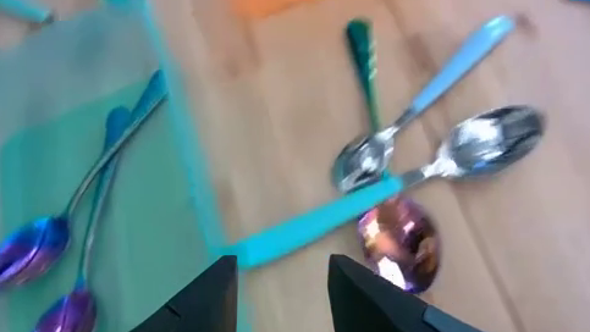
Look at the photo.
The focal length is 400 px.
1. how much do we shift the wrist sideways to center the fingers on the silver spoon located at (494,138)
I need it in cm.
right by 12
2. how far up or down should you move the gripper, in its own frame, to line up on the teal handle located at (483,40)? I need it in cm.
up by 7
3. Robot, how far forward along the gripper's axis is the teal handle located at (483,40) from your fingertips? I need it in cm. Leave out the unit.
18
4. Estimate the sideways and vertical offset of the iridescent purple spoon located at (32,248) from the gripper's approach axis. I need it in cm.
left by 16, down by 6
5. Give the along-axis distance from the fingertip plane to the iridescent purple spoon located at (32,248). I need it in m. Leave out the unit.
0.15
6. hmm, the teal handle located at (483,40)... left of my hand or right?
right
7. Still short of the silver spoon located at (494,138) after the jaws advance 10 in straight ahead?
No
